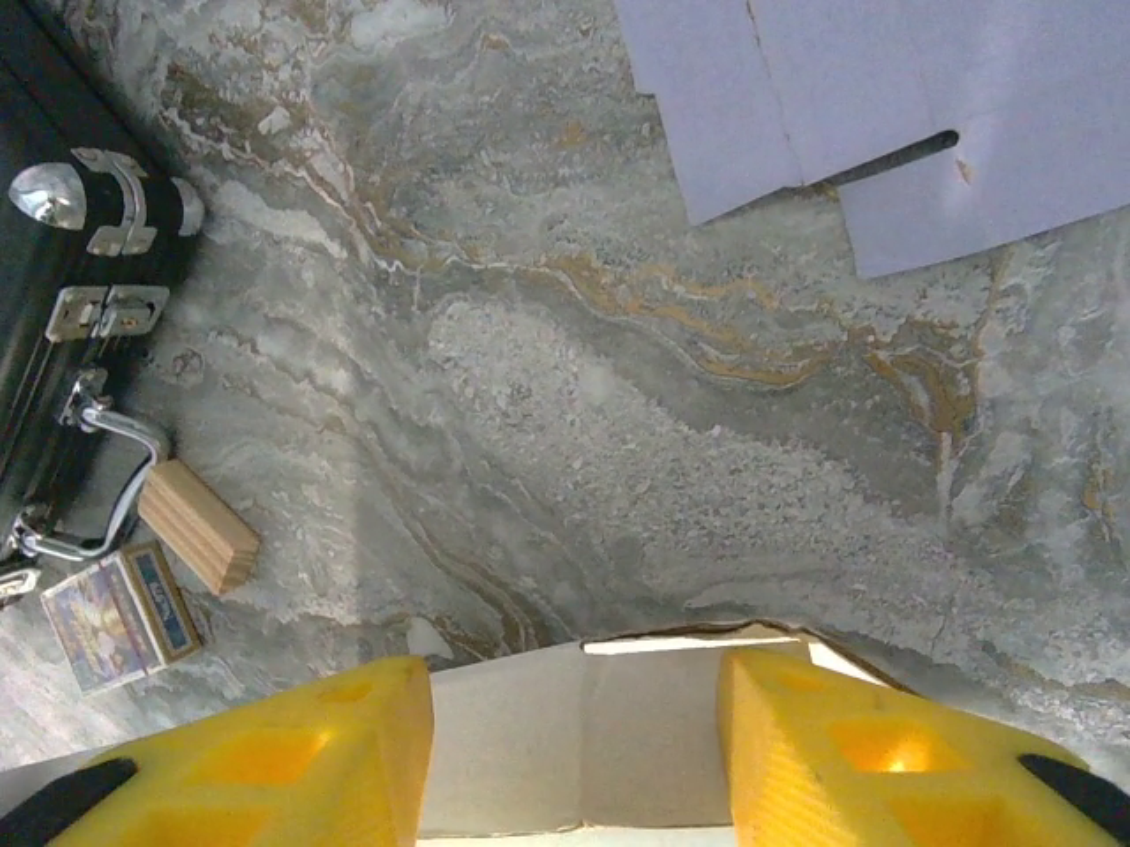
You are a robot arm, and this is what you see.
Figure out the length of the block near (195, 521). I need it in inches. My estimate is 2.5 inches.
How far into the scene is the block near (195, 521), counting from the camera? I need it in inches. About 11.7 inches from the camera.
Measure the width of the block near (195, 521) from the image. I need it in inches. Something like 1.2 inches.
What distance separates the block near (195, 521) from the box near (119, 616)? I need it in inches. Around 3.3 inches.
